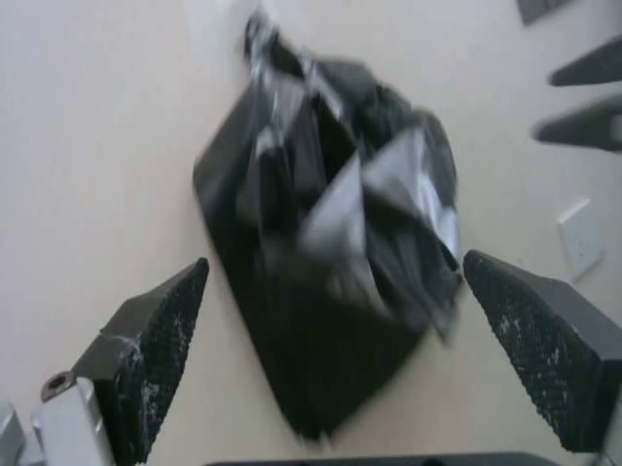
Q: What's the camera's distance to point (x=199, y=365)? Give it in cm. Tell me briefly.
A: In camera coordinates, point (x=199, y=365) has a depth of 33.2 cm.
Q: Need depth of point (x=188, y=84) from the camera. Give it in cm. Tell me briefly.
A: Point (x=188, y=84) has a depth from the camera of 30.7 cm.
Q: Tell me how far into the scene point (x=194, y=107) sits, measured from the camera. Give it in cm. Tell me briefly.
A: Measured from the camera, point (x=194, y=107) is 31.0 cm away.
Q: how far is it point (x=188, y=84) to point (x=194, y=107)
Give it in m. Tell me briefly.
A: The Euclidean distance from point (x=188, y=84) to point (x=194, y=107) measures 0.017 m.
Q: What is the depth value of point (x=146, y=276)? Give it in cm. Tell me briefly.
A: Point (x=146, y=276) has a depth from the camera of 31.1 cm.
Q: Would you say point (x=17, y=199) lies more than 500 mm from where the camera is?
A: No
